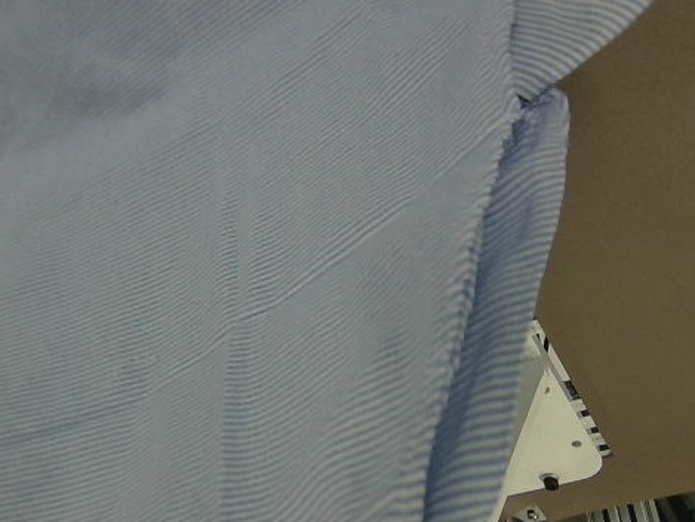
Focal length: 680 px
How far away from the viewer does pixel [513, 226] sit? Measure in centimeters. No need to be exact.
Answer:
Around 20 cm.
Is pixel [618, 206] in excess of 48 cm from the lens?
Answer:
No.
Which sits in front relative to the camera, pixel [626, 430] or pixel [446, 500]?
Answer:
Pixel [446, 500].
Which sits closer to the camera, pixel [439, 499] or pixel [485, 279], in this frame?
Answer:
Pixel [439, 499].
Guess how far pixel [317, 319] is from the lens. Measure in centimeters. No need to be exact.
Answer:
Around 22 cm.
